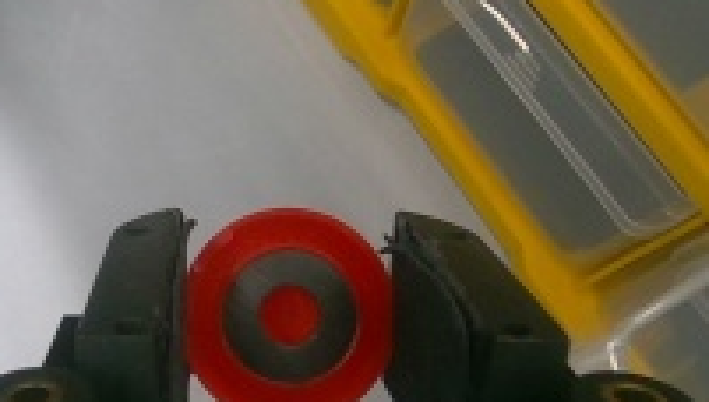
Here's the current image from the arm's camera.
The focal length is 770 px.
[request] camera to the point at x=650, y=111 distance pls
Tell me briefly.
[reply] The point at x=650, y=111 sits about 21.0 centimetres away.
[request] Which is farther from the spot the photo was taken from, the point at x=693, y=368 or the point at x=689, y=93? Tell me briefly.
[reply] The point at x=693, y=368 is further.
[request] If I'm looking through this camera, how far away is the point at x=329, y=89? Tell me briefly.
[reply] It's about 33.2 centimetres away.
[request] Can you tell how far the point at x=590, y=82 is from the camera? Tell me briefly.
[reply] Roughly 22.3 centimetres.
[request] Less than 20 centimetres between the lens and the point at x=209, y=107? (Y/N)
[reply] N
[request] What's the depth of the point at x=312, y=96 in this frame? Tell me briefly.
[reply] Around 33.0 centimetres.
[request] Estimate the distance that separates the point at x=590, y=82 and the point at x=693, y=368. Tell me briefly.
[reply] Roughly 10.3 centimetres in a straight line.
